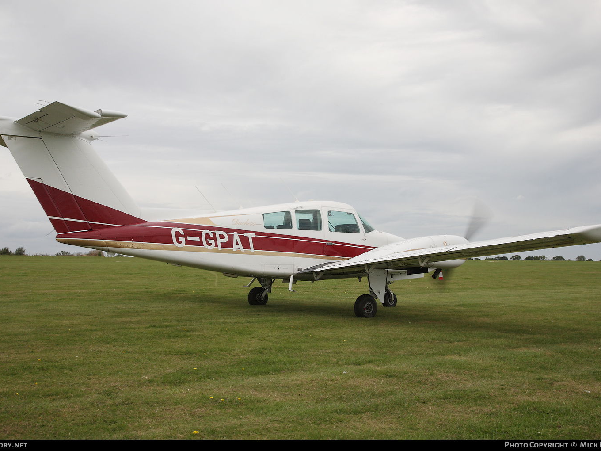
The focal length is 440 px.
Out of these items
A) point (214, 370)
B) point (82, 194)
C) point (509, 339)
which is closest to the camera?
point (214, 370)

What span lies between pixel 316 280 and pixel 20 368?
25.5 ft

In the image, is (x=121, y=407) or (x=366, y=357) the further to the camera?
(x=366, y=357)

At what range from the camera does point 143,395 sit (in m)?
4.93

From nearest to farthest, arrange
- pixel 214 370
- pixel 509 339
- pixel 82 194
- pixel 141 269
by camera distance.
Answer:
pixel 214 370 → pixel 509 339 → pixel 82 194 → pixel 141 269

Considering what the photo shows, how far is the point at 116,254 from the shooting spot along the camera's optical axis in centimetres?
1034

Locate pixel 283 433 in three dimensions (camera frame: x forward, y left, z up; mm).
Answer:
(3983, 154, -1882)

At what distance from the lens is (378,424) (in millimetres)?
4227

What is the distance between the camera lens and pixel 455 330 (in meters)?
9.40

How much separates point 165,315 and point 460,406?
314 inches

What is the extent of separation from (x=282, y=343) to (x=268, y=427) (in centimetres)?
378

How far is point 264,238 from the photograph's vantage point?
38.4 ft

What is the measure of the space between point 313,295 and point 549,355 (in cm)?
993

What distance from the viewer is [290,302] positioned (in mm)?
14388

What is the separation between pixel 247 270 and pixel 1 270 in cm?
2206

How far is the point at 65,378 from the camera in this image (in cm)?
553

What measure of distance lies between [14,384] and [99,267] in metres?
29.1

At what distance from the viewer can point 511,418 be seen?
4.42 m

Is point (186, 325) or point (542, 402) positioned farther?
point (186, 325)

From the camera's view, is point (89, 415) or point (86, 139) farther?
point (86, 139)

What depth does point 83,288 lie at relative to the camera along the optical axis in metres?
17.2

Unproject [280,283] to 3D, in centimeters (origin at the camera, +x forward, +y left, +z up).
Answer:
(2227, 100, -293)

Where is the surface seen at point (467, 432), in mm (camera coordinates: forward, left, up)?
(4060, -1537, -1905)
